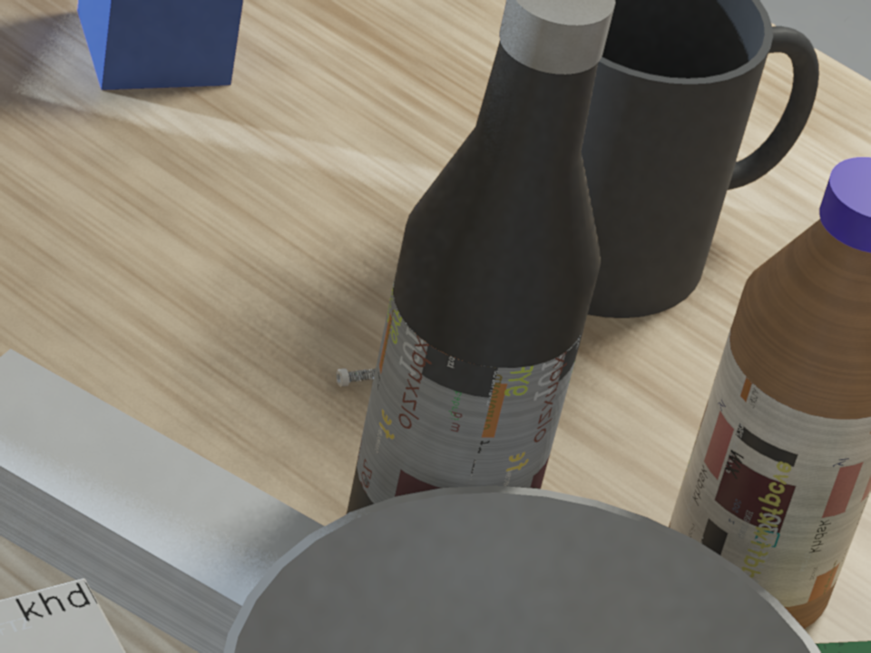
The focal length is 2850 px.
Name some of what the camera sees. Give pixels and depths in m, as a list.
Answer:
- mug [679,139]: 1.001 m

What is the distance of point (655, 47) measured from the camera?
3.512ft

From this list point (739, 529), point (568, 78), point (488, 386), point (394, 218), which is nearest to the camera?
point (568, 78)

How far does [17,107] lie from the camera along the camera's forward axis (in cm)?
109.0

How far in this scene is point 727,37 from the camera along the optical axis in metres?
1.048

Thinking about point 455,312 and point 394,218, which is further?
point 394,218

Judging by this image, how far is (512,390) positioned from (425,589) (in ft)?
0.244

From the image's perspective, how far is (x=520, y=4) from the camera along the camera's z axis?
789mm

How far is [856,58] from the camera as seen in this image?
235.7 cm

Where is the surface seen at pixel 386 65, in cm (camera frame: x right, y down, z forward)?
(-2.0, -10.5, 114.9)

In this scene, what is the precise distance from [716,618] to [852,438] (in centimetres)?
7.0

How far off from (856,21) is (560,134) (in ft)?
5.347

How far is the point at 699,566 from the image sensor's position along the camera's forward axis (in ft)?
2.888

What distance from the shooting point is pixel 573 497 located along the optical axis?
88.7cm

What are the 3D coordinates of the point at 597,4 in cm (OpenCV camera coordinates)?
(4.5, -9.0, 79.6)

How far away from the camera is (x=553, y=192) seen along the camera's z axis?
0.825 metres

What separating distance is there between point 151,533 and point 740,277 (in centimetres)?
29.4

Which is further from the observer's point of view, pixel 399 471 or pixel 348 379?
pixel 348 379
